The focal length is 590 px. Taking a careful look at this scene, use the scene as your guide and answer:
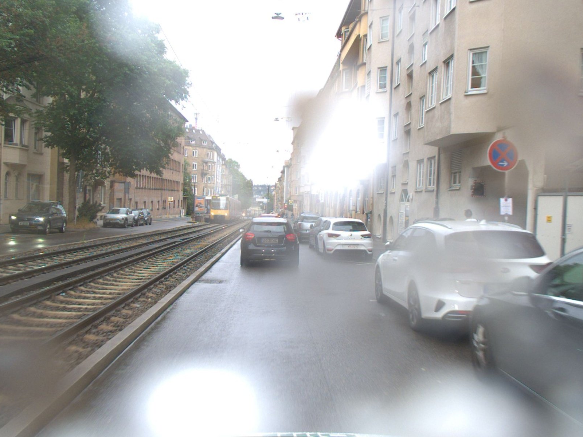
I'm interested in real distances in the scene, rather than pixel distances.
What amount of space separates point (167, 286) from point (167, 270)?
144 inches

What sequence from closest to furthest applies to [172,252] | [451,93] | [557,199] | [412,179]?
[557,199], [451,93], [172,252], [412,179]

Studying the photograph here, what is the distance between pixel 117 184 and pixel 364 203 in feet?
108

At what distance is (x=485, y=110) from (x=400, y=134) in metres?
12.6

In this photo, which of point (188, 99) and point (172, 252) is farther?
point (188, 99)

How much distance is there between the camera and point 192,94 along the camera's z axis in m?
41.2

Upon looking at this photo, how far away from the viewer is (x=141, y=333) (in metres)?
7.30

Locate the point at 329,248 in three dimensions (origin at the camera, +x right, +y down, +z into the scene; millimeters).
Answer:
(1334, 989, 20692)

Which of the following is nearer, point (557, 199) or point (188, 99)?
point (557, 199)

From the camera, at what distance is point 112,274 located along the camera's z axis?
14690mm

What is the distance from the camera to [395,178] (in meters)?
31.7

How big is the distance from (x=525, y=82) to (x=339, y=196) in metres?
39.9

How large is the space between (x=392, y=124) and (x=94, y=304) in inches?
970

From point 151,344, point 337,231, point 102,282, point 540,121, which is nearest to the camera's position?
point 151,344

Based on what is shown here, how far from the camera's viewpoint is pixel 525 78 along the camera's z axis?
1748 cm

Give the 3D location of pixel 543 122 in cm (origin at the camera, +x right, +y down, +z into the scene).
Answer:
(746, -270, 1758)

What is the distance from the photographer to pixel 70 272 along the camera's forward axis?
13545 millimetres

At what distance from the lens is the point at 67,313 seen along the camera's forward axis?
9400 millimetres

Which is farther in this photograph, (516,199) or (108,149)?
(108,149)

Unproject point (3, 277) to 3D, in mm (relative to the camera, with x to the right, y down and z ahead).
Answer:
(-6658, 1306, 13476)

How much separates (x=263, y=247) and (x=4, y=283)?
707 cm

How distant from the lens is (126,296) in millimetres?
10227

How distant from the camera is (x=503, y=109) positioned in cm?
1752
